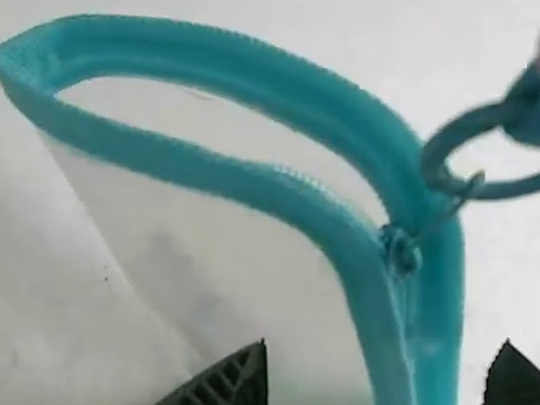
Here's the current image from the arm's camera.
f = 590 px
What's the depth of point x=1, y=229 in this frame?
roughly 28.4 cm
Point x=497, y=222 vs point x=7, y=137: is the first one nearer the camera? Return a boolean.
false
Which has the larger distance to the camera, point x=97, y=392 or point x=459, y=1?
point x=459, y=1
